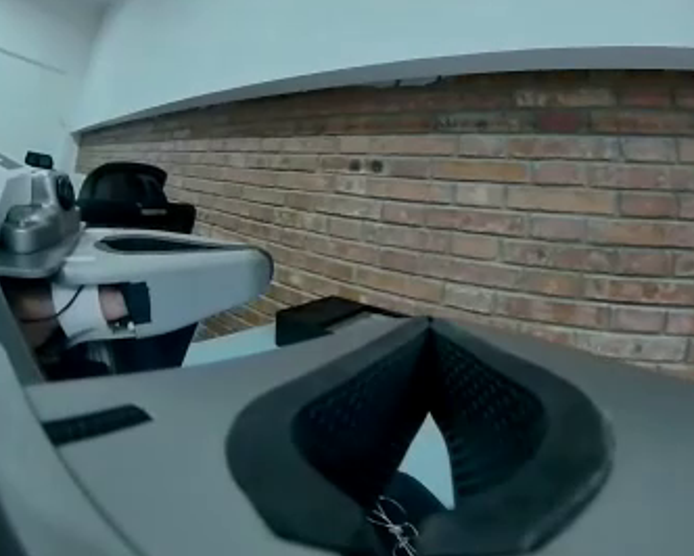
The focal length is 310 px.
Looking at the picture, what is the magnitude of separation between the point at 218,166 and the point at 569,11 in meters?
1.280

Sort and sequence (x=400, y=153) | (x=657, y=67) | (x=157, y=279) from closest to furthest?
(x=157, y=279), (x=657, y=67), (x=400, y=153)

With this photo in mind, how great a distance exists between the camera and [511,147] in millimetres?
573

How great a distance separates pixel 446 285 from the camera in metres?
0.718

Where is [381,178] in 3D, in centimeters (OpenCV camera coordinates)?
(8.2, -24.9, 78.2)

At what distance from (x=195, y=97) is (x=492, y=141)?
1.127 metres

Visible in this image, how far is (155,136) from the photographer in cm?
163.0

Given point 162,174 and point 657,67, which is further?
point 162,174

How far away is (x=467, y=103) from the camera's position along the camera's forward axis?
24.11 inches

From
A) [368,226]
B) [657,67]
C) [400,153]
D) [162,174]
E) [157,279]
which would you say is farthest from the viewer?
[162,174]

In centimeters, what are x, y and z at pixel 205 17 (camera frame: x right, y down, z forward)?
(-70.2, -104.3, 108.2)

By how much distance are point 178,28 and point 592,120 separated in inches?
72.15

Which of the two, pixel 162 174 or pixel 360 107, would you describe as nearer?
pixel 360 107

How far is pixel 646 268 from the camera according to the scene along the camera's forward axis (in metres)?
0.453

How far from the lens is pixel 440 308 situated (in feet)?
2.415

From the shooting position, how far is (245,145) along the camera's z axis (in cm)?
111.2

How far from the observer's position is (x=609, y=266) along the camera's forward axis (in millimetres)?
498

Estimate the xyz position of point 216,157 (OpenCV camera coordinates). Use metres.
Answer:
(-0.548, -0.449, 1.236)

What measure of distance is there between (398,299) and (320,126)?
1.801ft

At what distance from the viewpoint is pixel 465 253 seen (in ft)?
2.228

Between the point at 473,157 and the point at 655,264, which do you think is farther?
the point at 473,157

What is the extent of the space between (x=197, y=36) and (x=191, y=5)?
0.316 meters

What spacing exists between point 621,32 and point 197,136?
156.5cm
